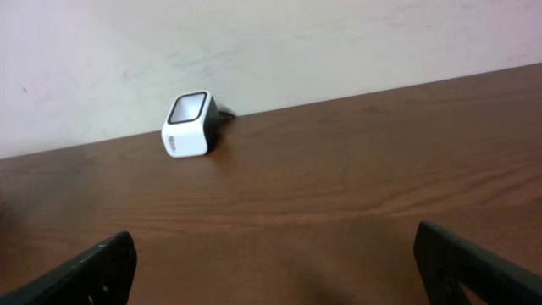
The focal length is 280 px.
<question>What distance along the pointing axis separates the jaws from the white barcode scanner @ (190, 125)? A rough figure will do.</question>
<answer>16 inches</answer>
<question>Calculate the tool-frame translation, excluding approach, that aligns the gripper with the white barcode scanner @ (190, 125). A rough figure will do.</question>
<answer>6 inches left / 4 inches down</answer>
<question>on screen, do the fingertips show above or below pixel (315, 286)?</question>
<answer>above</answer>
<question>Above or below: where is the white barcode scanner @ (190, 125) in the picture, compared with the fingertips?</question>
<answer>above</answer>
